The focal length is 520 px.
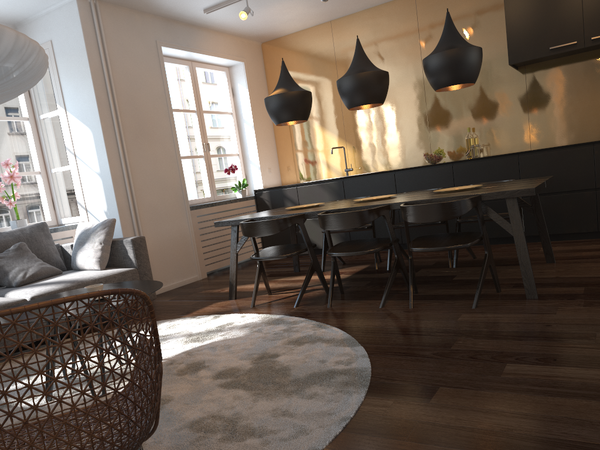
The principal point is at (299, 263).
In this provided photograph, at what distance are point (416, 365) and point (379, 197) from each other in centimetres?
217

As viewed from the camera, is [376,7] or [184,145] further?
[184,145]

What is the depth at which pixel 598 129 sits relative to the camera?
5.18 meters

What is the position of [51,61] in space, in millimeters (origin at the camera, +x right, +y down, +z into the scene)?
(-2339, -1911, 4884)

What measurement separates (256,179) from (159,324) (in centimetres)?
341

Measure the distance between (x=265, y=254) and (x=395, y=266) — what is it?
104 centimetres

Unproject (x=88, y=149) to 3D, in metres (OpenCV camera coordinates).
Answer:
(-2.00, -1.08, 4.89)

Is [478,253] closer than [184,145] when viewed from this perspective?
Yes

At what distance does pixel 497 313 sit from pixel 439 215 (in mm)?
664

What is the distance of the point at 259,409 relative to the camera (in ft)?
7.06

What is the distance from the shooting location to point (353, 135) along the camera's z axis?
653 cm

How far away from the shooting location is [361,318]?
3.31m

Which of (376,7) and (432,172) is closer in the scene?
(432,172)

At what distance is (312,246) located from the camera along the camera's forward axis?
398 cm

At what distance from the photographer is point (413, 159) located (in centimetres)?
620

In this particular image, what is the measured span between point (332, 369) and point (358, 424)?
0.57m

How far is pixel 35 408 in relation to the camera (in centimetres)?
127

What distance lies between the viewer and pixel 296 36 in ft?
21.8

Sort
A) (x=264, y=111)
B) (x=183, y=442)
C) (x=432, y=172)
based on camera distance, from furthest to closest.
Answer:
(x=264, y=111), (x=432, y=172), (x=183, y=442)

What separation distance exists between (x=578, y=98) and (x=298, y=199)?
3.15 metres

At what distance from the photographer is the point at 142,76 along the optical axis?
5.17m

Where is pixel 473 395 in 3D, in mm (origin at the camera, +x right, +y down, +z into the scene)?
(676, 512, 2022)

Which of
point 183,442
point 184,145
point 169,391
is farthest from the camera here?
point 184,145
